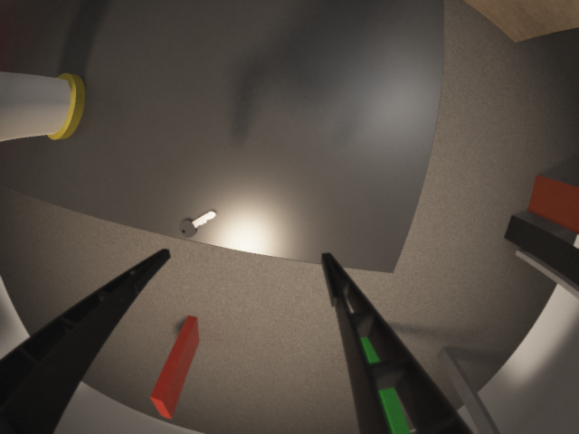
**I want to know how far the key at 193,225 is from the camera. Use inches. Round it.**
9

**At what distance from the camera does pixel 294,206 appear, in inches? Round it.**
9

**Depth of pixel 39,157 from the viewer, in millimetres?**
189

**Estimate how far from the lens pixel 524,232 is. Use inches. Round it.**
41

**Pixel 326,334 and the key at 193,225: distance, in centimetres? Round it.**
151

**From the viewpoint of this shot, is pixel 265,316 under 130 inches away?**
Yes

